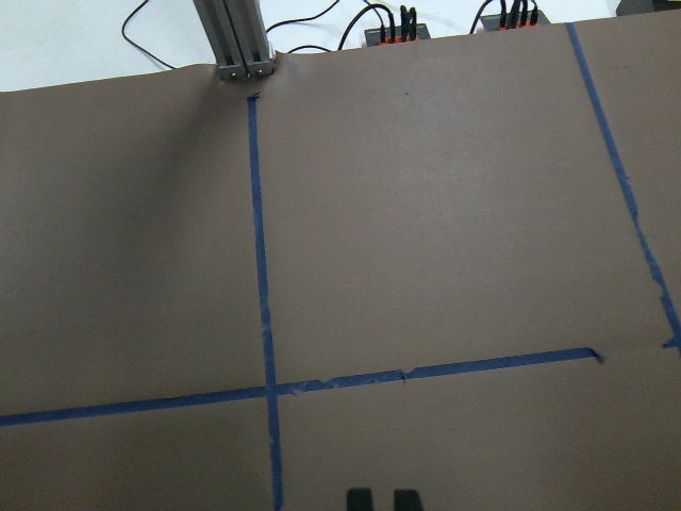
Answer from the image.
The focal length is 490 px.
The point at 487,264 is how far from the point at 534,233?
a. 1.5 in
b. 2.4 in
b.
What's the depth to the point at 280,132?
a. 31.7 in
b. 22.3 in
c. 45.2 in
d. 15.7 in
b.
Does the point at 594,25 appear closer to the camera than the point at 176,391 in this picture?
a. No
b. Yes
a.
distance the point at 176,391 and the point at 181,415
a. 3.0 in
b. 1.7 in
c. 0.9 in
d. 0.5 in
c.
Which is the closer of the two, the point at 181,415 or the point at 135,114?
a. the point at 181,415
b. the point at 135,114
a.
